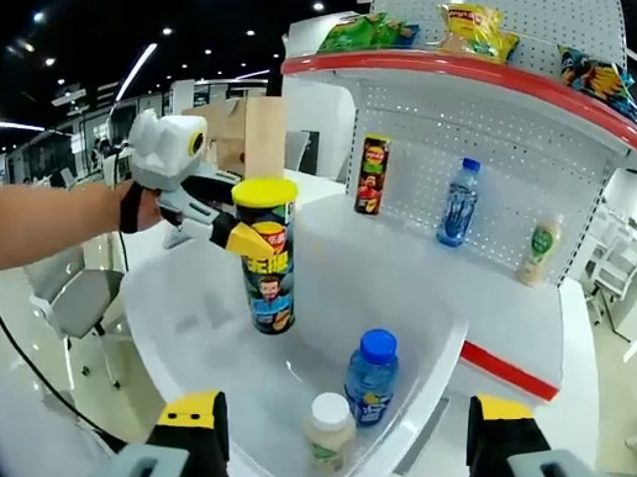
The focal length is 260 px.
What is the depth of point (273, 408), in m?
0.388
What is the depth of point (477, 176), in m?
0.496
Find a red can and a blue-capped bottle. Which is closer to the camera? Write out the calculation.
Red can: pixel (373, 173), depth ≈ 60.4 cm
Blue-capped bottle: pixel (372, 376), depth ≈ 27.8 cm
Comparison: 27.8 < 60.4
Answer: blue-capped bottle
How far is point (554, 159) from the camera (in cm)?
41.7
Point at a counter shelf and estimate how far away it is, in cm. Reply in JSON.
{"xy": [403, 253], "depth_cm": 53.4}
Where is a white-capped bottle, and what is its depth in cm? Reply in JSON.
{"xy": [328, 432], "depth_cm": 22.8}
